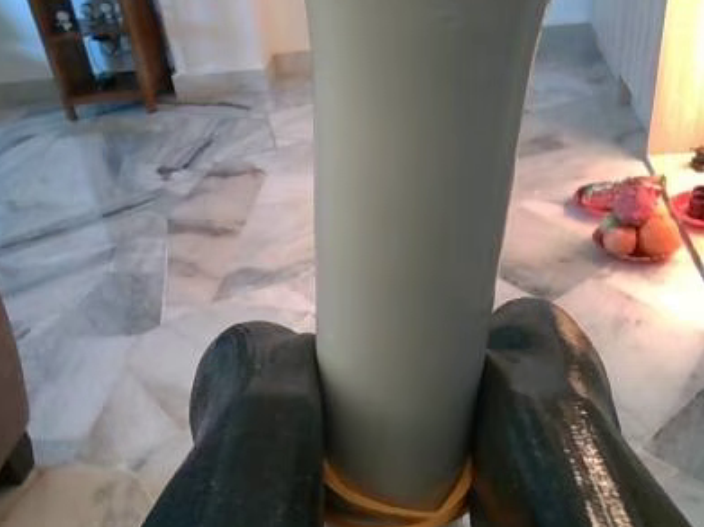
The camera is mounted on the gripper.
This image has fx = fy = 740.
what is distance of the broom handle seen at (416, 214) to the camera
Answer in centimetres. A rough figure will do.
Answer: Approx. 7 centimetres
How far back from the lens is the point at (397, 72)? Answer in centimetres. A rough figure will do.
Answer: Approx. 7 centimetres
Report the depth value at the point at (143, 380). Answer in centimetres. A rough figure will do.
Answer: Approx. 132 centimetres
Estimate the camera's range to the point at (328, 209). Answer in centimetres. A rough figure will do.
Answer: Approx. 8 centimetres
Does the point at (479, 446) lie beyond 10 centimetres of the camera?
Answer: No
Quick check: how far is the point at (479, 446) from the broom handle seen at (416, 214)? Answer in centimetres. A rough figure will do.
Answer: Approx. 3 centimetres
